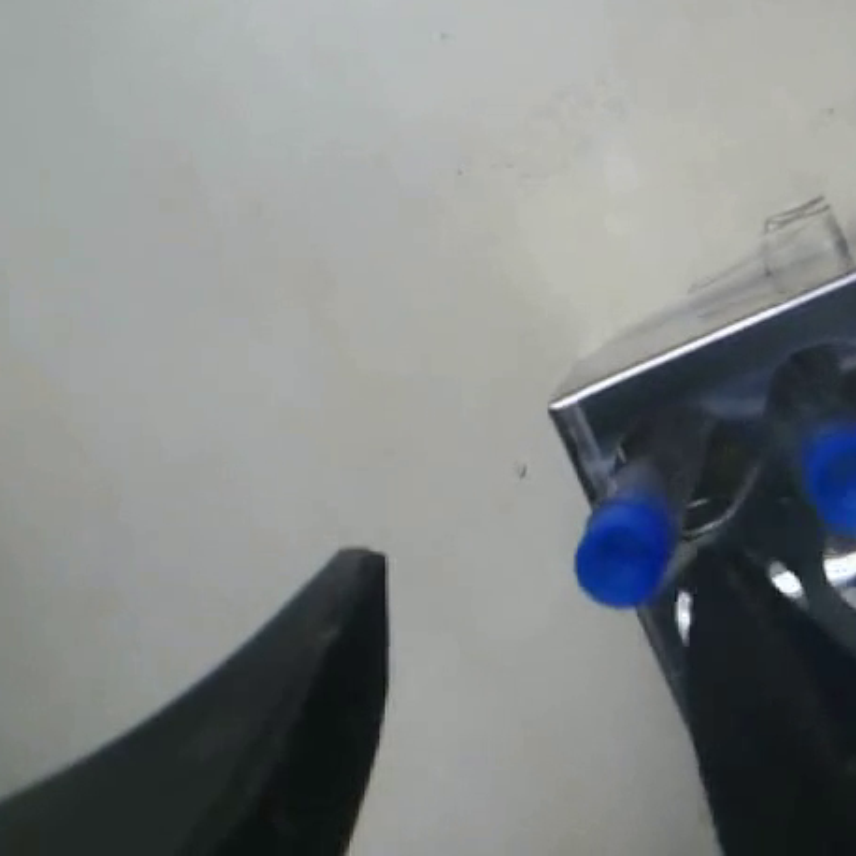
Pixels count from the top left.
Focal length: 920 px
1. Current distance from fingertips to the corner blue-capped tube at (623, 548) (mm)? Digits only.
19
